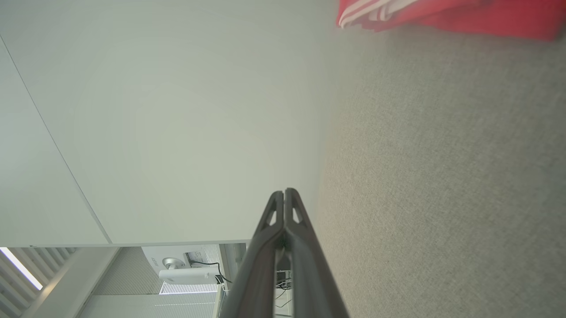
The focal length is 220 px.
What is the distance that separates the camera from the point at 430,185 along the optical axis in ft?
0.533

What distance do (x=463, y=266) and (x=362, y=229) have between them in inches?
5.26

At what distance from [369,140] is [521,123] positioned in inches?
5.91

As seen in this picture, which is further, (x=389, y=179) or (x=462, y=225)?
(x=389, y=179)

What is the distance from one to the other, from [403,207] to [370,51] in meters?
0.177

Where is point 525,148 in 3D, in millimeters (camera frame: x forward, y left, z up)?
(103, -121, 5)

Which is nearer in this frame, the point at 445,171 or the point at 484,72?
the point at 484,72

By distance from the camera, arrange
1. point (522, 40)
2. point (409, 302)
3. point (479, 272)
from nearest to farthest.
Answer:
point (522, 40), point (479, 272), point (409, 302)

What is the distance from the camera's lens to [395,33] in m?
0.202

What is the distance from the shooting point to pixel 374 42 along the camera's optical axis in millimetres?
241

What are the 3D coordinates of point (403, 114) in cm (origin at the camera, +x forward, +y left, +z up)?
(19.1, -10.7, 3.9)

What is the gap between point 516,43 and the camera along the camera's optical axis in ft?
0.339

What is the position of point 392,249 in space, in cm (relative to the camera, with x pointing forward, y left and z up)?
(20.9, -10.7, -8.9)

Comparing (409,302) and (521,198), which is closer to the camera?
(521,198)

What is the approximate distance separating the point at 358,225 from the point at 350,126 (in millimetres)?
135

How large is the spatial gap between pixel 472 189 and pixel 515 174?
0.026m

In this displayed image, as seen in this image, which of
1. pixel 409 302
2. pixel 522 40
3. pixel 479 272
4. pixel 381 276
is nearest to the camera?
pixel 522 40

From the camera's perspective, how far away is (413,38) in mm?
177

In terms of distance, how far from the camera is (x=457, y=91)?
0.139 meters

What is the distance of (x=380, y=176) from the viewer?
226 millimetres

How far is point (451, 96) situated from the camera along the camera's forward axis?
143 millimetres

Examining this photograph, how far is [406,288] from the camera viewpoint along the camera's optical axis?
19.0 cm

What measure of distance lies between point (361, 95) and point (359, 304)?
273mm
